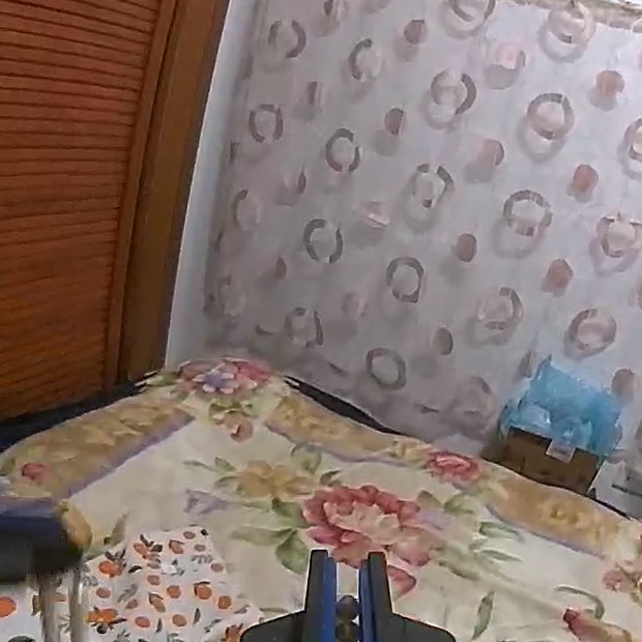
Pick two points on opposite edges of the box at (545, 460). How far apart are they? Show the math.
Real size ≈ 33.9 cm
Opposite edges: (491, 442), (594, 477)
Size in the image = sqrt((594 - 491)^2 + (477 - 442)^2) = 109 px
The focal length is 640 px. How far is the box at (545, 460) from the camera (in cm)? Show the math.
Depth = focal length * real size / size in the image = 640 * 33.9 / 109 = 199.0 cm
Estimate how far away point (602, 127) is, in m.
1.72
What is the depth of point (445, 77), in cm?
184.6
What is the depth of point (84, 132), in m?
1.07
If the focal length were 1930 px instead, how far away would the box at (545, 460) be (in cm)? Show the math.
Depth = focal length * real size / size in the image = 1930 * 33.9 / 109 = 600.2 cm
